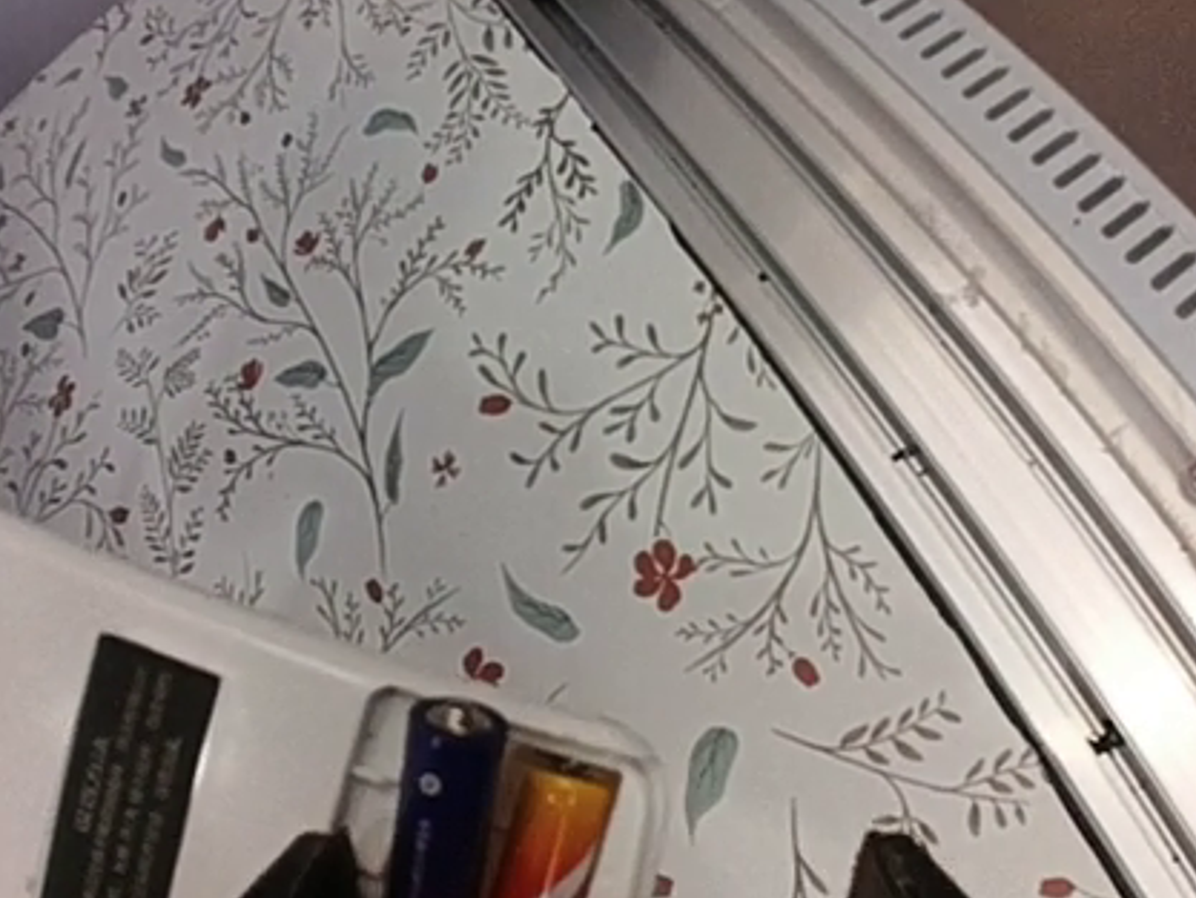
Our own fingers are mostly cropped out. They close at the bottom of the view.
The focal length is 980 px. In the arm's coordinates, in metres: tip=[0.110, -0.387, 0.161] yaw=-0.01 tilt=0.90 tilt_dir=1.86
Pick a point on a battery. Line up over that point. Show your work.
Battery: pixel (457, 735)
Going straight down, the gripper lands at: (608, 890)
Error right in the image ≈ -0.011 m
Error up in the image ≈ 0.017 m
Image right, in the arm's axes = (cos(yaw), sin(yaw)) = (cos(-0.01), sin(-0.01)) = (1.000, -0.010)
Image up, in the arm's axes = (-sin(yaw), cos(yaw)) = (0.010, 1.000)
Move = error right · image right + error up · image up = -0.011 · (1.000, -0.010) + 0.017 · (0.010, 1.000) = (-0.011, 0.017) m
New position = tip + move = (0.110, -0.387) + (-0.011, 0.017) = (0.099, -0.370) m
Distance to move = √((-0.011)² + 0.017²) = 0.02025 m
Lined up before the move (within 0.02 m)? 0.02025 ≥ 0.02, so no
